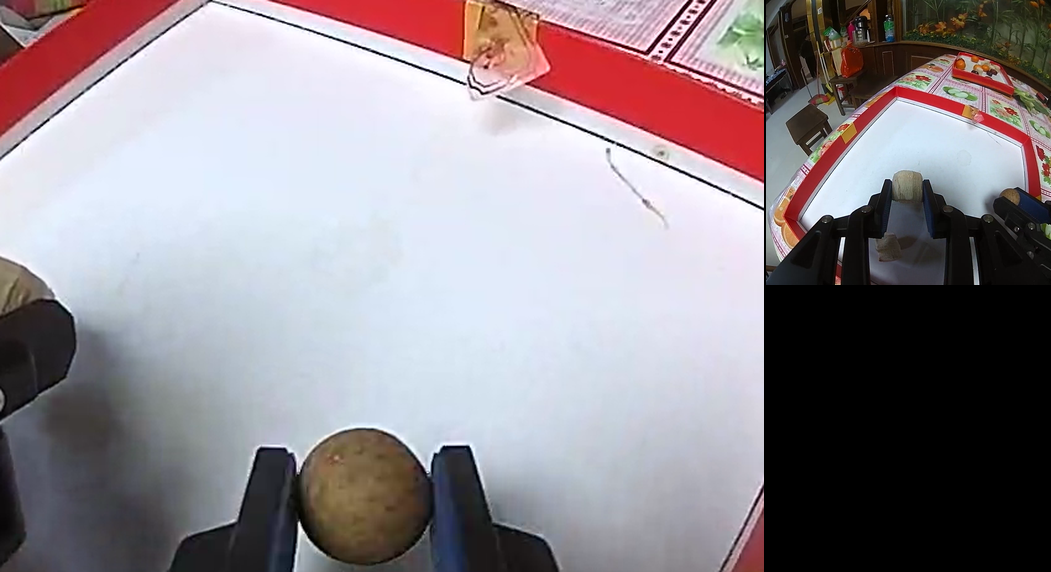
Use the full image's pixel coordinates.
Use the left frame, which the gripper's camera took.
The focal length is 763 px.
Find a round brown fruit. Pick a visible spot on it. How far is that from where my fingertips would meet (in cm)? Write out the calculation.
Where the fingertips would meet: at (362, 490), depth ≈ 12.9 cm
Round brown fruit: at (363, 495), depth ≈ 10.3 cm
Forward = object depth − fingertip depth = 10.3 − 12.9 = -2.6 cm
Right of the fingertips ≈ 0.0 cm
Down from the fingertips ≈ -0.7 cm
Distance = √(forward² + right² + down²) = √((-2.6)² + 0.0² + (-0.7)²) = 2.7 cm
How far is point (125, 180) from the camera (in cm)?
19.8
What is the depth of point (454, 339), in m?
0.152
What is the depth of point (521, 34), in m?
0.177
